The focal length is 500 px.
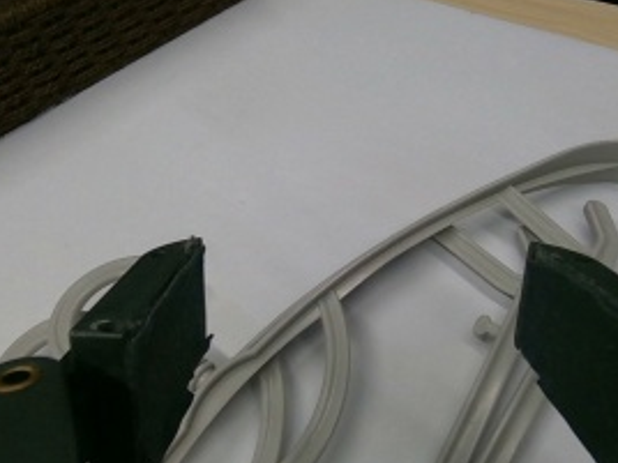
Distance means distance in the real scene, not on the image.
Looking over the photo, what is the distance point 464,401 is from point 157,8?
0.374m

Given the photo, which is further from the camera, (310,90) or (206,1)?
(206,1)

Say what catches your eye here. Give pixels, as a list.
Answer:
- hangers (383, 259)

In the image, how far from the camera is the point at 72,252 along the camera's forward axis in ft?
0.929

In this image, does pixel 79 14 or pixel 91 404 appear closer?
pixel 91 404

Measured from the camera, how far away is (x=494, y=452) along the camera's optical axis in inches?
7.07

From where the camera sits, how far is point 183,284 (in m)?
0.087

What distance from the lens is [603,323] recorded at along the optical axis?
0.075 metres

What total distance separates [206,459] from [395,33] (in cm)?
32.4

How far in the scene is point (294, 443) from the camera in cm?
19.7

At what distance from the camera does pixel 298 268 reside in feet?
0.828

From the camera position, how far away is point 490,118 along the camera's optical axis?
0.304 meters

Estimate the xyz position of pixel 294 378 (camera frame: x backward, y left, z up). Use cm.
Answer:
(-21.5, 0.6, -6.3)

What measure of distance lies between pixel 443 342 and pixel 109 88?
1.044 ft

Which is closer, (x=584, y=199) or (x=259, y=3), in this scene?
(x=584, y=199)

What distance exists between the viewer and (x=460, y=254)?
236mm

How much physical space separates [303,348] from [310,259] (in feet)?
0.165

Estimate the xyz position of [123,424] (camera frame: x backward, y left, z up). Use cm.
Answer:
(-6.9, 2.6, -2.7)
